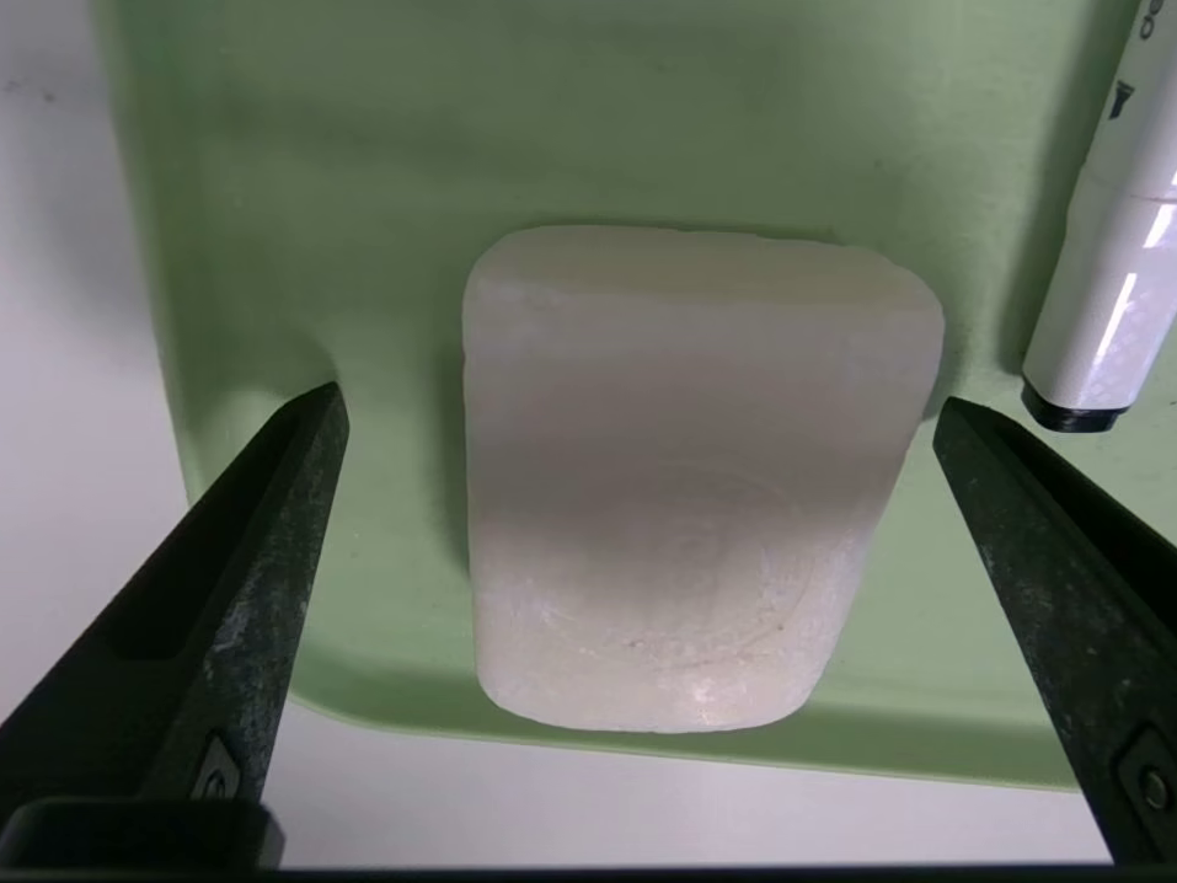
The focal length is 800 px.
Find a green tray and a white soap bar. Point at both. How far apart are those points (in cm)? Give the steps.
Green tray: at (654, 110), depth ≈ 10.3 cm
White soap bar: at (691, 490), depth ≈ 10.7 cm
Gap in the image plane ≈ 5.0 cm
Depth gap = 10.7 − 10.3 = 0.4 cm
Distance = √(gap in the image plane² + depth gap²) = √(5.0² + 0.4²) = 5.0 cm
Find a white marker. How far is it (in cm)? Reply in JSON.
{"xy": [1157, 218], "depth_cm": 9.6}
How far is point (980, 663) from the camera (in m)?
0.17
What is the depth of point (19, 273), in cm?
12.0
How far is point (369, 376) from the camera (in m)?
0.13
